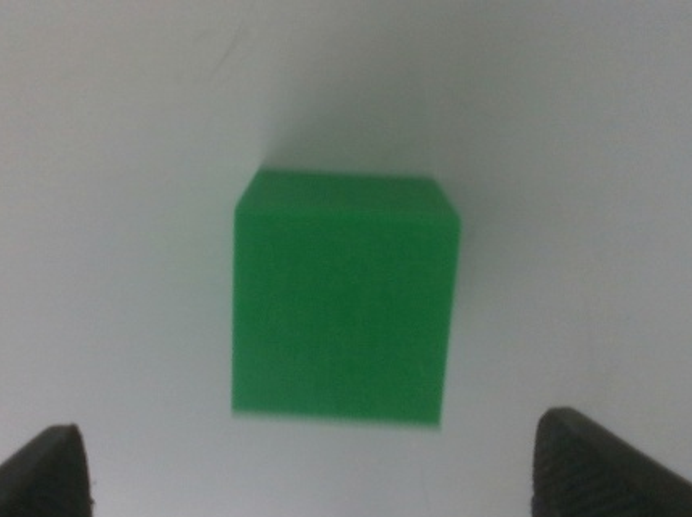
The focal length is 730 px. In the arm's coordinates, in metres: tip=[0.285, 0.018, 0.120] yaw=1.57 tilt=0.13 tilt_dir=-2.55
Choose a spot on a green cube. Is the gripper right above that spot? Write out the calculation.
Green cube: pixel (346, 235)
Going straight down, the gripper lands at: (330, 369)
Error right in the image ≈ 0.004 m
Error up in the image ≈ 0.030 m
Image right, in the arm's axes = (cos(yaw), sin(yaw)) = (cos(1.57), sin(1.57)) = (0.001, 1.000)
Image up, in the arm's axes = (-sin(yaw), cos(yaw)) = (-1.000, 0.001)
Move = error right * image right + error up * image up = 0.004 * (0.001, 1.000) + 0.030 * (-1.000, 0.001) = (-0.030, 0.004) m
Target = tip + move = (0.285, 0.018) + (-0.030, 0.004) = (0.255, 0.022) m
Length of the move = sqrt((-0.030)^2 + 0.004^2) = 0.030 m
Lined up (within 0.02 m)? 0.030 >= 0.02, so no
